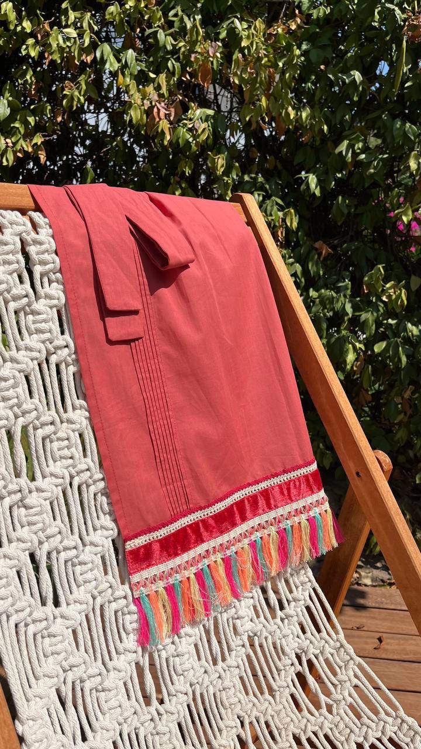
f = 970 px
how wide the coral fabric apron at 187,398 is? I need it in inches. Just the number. 15.3
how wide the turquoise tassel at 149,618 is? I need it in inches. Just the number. 0.5
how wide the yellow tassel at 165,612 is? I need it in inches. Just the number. 0.6
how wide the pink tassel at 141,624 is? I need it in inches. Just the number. 0.7
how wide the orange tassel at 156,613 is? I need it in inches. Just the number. 0.5
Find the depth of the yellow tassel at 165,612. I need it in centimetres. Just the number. 173.3
